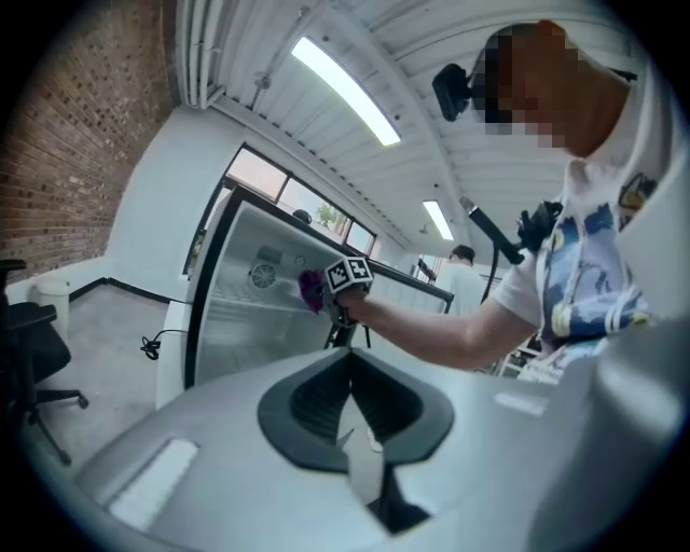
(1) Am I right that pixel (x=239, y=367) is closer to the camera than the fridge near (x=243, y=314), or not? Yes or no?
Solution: yes
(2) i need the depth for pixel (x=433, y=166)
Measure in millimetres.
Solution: 1667 mm
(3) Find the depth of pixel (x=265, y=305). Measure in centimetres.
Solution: 36.0 cm
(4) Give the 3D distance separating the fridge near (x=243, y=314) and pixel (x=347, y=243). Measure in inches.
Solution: 125.5 in
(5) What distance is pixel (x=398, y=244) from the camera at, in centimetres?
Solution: 424.7 cm
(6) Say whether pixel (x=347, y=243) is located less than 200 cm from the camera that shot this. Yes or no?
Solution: no
